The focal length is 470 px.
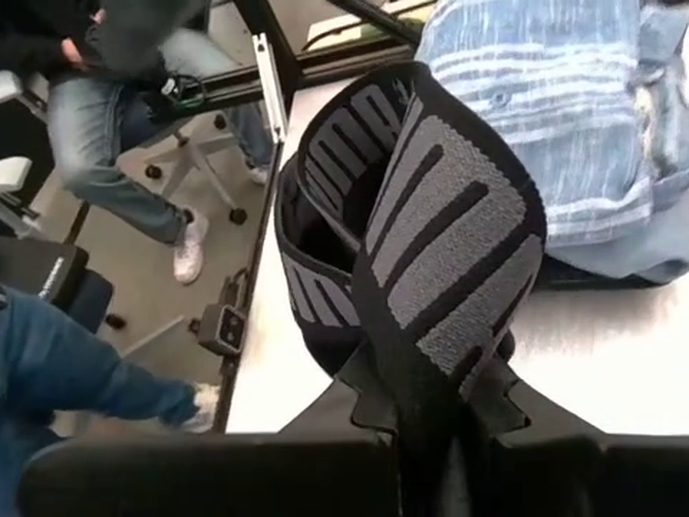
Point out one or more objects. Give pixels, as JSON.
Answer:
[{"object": "grey striped band", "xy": [458, 201]}]

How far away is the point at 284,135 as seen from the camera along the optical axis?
708 millimetres

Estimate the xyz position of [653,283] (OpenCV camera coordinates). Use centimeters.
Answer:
(26.0, 2.1, 37.4)

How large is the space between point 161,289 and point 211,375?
1.600 ft

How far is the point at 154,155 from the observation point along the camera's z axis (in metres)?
2.216

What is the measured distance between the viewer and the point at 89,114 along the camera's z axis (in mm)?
1416

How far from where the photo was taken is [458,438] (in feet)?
0.228

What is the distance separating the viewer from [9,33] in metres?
1.338

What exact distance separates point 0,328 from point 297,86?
64.0cm

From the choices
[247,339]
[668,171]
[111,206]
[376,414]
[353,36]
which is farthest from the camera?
[111,206]

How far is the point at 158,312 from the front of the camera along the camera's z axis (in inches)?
71.37

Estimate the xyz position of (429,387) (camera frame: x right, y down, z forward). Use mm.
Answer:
(14, 21, 74)

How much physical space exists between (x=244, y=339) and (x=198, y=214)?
4.889 feet

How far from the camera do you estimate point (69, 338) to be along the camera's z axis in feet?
3.071

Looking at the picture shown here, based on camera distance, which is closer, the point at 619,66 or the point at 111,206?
the point at 619,66

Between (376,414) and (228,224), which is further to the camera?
(228,224)

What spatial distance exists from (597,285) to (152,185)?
211.8 cm

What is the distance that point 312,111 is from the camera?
71.6cm
